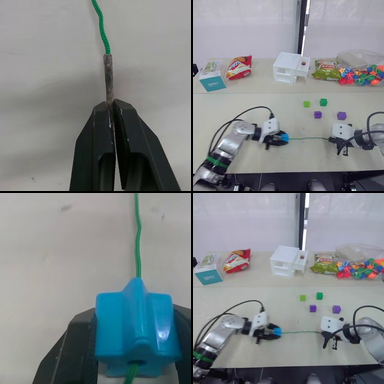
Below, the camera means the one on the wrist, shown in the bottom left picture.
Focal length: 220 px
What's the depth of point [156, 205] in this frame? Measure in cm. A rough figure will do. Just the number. 16
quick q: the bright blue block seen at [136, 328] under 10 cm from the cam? yep
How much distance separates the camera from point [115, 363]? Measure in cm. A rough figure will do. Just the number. 8
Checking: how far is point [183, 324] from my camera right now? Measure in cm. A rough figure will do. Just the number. 7
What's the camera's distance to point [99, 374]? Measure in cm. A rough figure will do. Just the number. 9
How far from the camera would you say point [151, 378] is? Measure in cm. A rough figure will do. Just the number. 9
